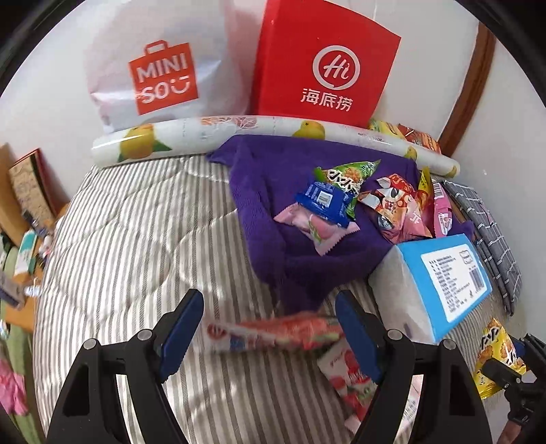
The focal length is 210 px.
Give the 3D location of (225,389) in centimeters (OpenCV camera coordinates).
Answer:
(-3.1, 10.6, 11.7)

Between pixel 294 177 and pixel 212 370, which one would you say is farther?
pixel 294 177

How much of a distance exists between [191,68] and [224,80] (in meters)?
0.05

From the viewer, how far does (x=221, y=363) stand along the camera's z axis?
12.8 cm

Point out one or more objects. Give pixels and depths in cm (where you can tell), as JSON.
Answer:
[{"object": "purple cloth", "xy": [273, 245], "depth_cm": 14.8}, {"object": "red bag", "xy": [324, 61], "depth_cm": 23.0}, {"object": "white bag", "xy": [160, 68]}]

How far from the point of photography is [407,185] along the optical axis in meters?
0.28

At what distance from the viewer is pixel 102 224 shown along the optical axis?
0.18 metres

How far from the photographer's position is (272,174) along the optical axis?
10.26 inches

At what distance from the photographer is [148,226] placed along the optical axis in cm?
19.3

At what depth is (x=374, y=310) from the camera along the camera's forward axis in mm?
171

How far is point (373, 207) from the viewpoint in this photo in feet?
0.69

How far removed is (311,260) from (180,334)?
0.328ft

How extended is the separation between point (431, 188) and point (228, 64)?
1.056 ft

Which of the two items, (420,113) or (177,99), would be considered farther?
(420,113)

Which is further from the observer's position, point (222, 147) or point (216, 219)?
point (222, 147)

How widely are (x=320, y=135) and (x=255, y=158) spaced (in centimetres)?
11.0

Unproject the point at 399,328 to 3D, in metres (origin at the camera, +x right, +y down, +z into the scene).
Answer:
(0.111, 0.078, 0.142)

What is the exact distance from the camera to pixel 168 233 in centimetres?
19.1
